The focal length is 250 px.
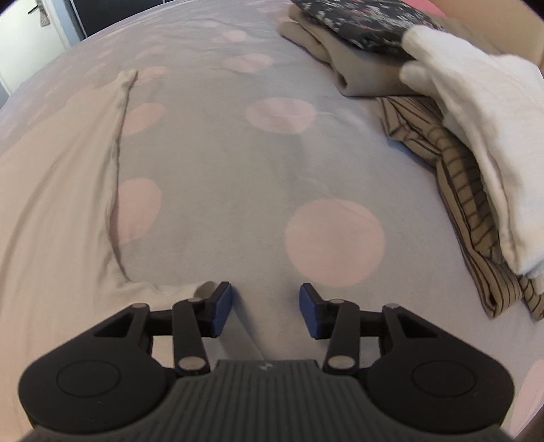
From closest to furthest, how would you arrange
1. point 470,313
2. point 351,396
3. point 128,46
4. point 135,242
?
point 351,396 → point 470,313 → point 135,242 → point 128,46

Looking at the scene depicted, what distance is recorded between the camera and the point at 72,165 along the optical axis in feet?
0.819

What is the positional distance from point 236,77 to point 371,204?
0.254 m

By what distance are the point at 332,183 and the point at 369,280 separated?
0.086 m

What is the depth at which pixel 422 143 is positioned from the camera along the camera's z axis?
0.650 feet

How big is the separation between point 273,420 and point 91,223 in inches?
9.51

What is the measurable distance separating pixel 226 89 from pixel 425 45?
0.239 metres

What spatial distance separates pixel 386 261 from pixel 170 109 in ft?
0.967

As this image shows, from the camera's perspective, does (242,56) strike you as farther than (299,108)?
Yes

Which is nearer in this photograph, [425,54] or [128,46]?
[425,54]

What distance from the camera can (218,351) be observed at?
15.0 centimetres

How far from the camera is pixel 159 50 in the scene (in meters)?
0.409

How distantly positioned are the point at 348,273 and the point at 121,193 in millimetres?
218

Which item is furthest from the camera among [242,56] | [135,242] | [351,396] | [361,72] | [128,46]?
[128,46]

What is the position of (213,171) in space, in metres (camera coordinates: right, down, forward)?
(-0.053, -0.051, 0.221)

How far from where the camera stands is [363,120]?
9.59 inches

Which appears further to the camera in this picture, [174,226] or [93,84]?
[93,84]

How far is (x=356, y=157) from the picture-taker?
0.218m

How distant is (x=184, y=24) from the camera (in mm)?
499

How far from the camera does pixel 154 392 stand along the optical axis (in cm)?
4.3

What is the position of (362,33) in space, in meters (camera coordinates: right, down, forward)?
(0.102, -0.220, 0.212)

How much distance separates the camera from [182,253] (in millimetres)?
185

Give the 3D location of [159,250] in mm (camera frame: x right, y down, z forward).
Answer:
(-89, 18, 187)
